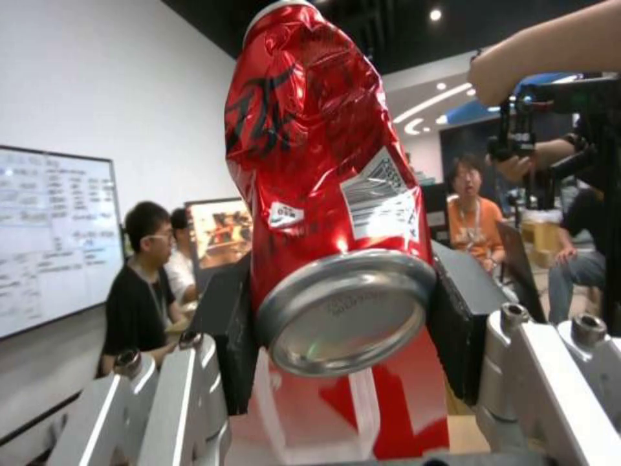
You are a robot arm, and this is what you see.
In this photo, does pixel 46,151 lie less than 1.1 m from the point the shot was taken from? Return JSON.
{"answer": false}
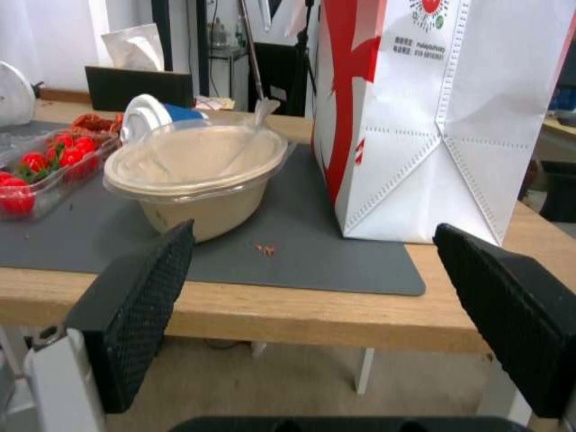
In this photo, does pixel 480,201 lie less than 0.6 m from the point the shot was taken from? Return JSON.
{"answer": true}
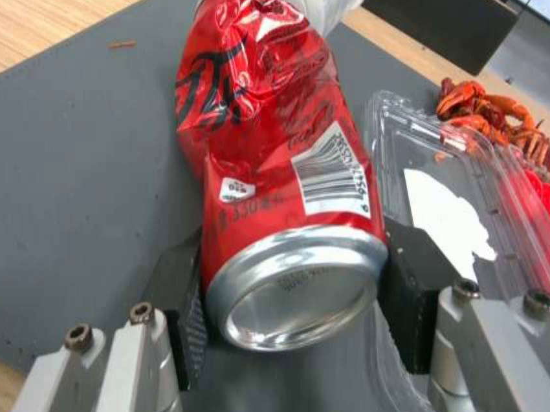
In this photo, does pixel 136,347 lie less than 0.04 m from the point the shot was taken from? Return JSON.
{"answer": false}
